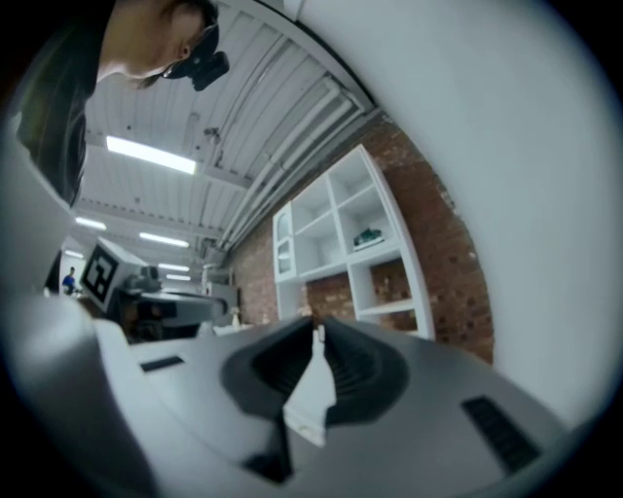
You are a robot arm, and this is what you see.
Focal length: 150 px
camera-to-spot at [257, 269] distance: 7.5 feet
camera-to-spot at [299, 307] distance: 4.0 feet
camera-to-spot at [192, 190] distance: 6.6 feet
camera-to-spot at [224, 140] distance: 4.7 feet
